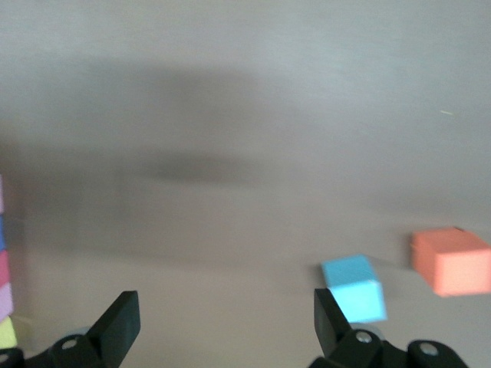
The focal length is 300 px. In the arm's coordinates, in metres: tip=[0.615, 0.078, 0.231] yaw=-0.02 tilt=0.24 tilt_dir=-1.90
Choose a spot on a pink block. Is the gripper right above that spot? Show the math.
Pink block: at (450, 257)
Spot straight below the gripper: (250, 170)
Gap right in the image ≈ 0.234 m
Gap up in the image ≈ -0.082 m
Image right, in the arm's axes = (cos(yaw), sin(yaw)) = (cos(-0.02), sin(-0.02)) = (1.000, -0.020)
Image up, in the arm's axes = (-sin(yaw), cos(yaw)) = (0.020, 1.000)
Move = gap right × image right + gap up × image up = 0.234 × (1.000, -0.020) + (-0.082) × (0.020, 1.000) = (0.232, -0.087) m
Goal = tip + move = (0.615, 0.078) + (0.232, -0.087) = (0.847, -0.009) m
Distance to move = √(0.232² + (-0.087)²) = 0.248 m
Lined up (within 0.02 m)? 0.248 ≥ 0.02, so no
